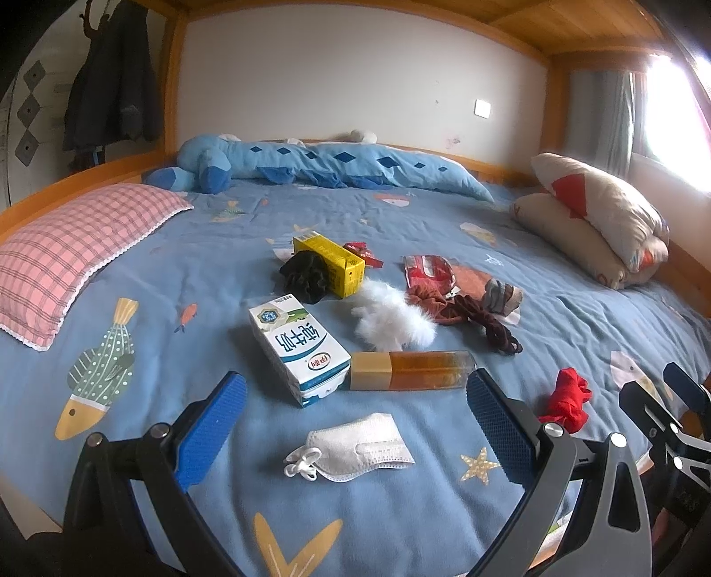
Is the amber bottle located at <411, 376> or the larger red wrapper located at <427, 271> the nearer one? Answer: The amber bottle.
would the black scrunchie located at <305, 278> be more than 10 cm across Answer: No.
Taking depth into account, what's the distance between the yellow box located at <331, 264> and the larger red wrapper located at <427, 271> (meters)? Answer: Just about 0.18 m.
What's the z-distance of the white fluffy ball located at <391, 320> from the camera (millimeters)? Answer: Depth: 277 mm.
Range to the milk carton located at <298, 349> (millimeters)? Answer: Approximately 228 mm.
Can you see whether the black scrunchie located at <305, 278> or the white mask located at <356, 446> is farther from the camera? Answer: The black scrunchie is the farther one.
